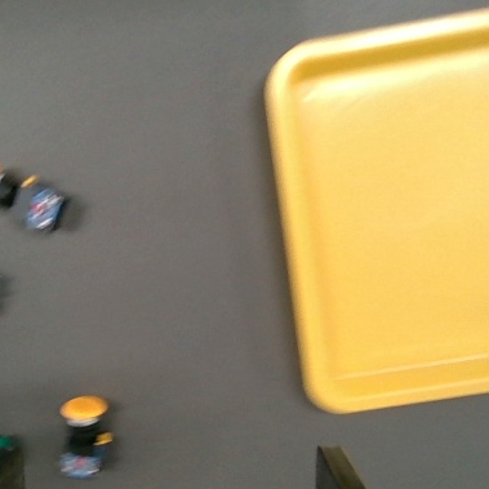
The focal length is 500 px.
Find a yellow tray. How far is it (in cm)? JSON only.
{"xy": [435, 143], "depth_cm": 45.1}
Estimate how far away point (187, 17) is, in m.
0.443
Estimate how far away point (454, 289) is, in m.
0.476
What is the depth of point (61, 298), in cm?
49.8
